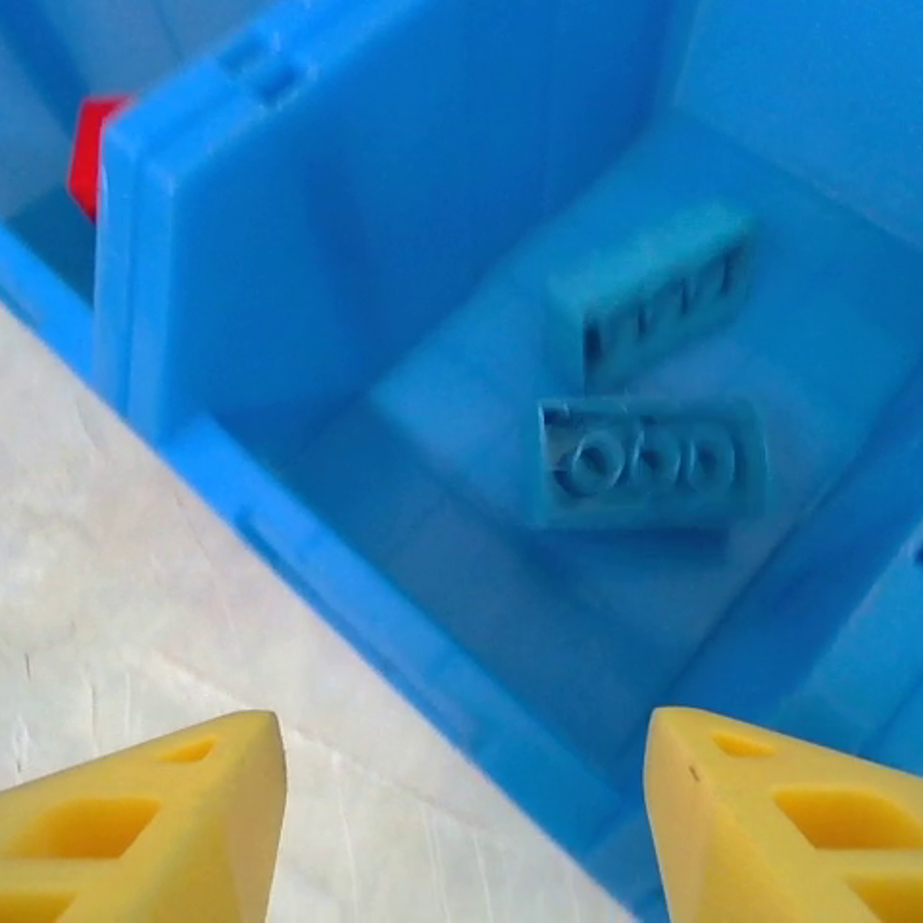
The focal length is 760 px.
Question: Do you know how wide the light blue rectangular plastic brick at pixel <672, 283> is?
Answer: 3.9 centimetres, roughly.

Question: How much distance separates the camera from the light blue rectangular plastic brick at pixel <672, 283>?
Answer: 23.0 centimetres from the camera.

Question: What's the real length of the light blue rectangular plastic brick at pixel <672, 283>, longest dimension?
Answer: 7.1 centimetres, roughly.

